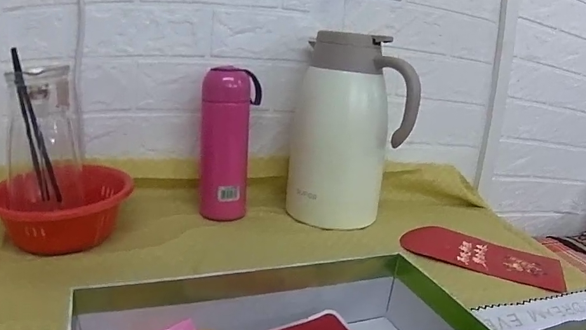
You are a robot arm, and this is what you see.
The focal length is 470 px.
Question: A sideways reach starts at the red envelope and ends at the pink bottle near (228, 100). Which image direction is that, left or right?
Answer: Left

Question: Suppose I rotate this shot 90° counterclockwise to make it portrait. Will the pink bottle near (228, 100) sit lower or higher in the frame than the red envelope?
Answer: Lower

